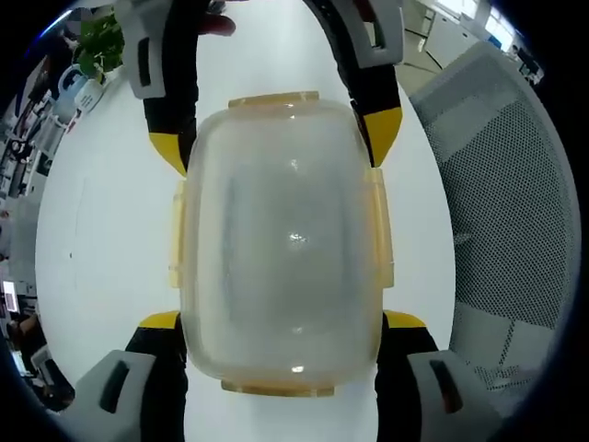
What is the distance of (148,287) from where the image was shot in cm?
17.0

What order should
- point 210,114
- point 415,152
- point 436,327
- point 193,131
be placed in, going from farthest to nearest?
point 210,114 > point 415,152 > point 436,327 > point 193,131

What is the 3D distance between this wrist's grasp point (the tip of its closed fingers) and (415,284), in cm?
12.1

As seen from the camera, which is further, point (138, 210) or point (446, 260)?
point (138, 210)

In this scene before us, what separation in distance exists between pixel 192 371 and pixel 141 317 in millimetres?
90

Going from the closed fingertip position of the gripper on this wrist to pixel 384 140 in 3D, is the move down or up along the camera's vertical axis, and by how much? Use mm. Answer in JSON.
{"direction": "up", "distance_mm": 94}

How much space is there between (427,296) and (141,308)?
31.2cm

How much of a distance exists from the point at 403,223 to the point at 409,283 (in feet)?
0.183

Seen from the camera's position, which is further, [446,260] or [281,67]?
[281,67]

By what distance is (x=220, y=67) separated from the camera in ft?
0.769

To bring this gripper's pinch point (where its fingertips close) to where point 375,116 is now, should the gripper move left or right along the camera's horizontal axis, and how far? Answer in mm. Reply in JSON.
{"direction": "right", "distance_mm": 43}

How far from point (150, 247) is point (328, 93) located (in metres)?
0.277

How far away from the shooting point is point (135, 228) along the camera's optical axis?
0.187m

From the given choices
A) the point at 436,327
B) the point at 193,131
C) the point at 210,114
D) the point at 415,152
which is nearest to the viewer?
the point at 193,131

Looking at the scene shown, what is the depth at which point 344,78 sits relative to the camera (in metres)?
0.065

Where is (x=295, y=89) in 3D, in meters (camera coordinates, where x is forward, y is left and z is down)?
(0.203, -0.008, -0.166)

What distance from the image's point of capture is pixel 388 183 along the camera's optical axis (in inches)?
6.60

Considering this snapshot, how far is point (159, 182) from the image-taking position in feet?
0.639

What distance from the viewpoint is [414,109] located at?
194 millimetres

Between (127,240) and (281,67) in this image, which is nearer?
(127,240)

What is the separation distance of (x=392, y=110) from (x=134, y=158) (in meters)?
0.317

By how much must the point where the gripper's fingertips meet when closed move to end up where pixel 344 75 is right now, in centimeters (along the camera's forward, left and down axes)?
(-6.1, -2.6, -11.3)

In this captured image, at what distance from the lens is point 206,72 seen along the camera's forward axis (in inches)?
9.30

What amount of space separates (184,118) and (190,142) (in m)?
0.019

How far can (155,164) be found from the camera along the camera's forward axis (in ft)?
0.663

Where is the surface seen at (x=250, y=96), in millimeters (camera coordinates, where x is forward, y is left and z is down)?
(208, 50, -161)

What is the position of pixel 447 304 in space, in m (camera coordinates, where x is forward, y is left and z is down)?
(0.136, -0.161, 0.083)
